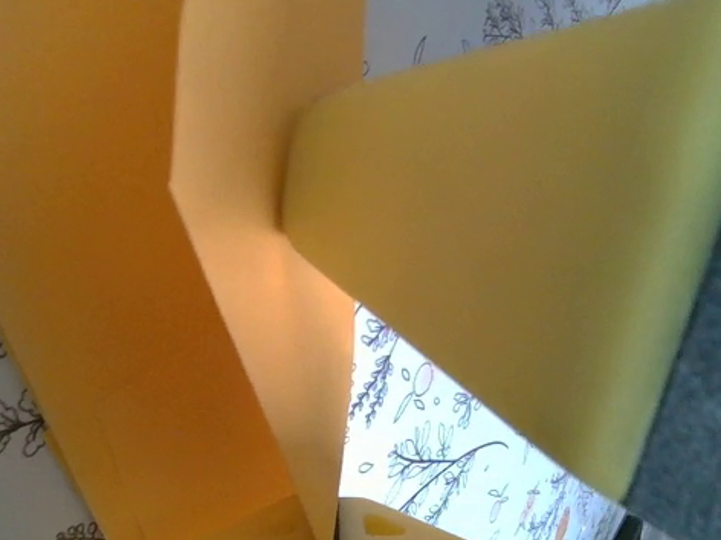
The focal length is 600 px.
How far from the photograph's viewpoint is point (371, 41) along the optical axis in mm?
115

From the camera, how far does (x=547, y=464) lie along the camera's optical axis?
255mm

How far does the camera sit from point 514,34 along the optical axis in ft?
0.53

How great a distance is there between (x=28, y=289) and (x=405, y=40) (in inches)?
3.49

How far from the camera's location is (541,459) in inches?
9.67

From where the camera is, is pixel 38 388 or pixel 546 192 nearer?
pixel 546 192

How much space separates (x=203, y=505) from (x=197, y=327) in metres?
0.03

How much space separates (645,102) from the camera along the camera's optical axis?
3.9 centimetres

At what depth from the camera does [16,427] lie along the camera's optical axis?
6.9 cm

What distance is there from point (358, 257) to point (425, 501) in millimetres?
128

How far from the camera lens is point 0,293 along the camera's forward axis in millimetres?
64

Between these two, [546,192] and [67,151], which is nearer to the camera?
[546,192]

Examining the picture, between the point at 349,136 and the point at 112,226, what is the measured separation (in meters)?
0.04

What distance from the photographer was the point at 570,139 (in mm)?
42

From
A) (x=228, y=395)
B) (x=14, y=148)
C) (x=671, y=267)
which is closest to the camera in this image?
(x=671, y=267)

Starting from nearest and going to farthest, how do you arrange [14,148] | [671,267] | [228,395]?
[671,267]
[14,148]
[228,395]

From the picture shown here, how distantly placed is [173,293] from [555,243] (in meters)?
0.06

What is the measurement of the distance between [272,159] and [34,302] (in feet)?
0.11

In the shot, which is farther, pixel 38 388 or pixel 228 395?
pixel 228 395

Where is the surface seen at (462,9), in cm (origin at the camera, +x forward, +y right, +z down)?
(14.0, 2.3, -5.9)

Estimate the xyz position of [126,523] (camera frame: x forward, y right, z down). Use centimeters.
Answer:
(8.1, -3.4, 3.7)

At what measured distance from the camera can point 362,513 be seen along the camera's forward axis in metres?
0.08

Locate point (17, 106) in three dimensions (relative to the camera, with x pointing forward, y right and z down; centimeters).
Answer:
(6.3, -3.7, -1.8)
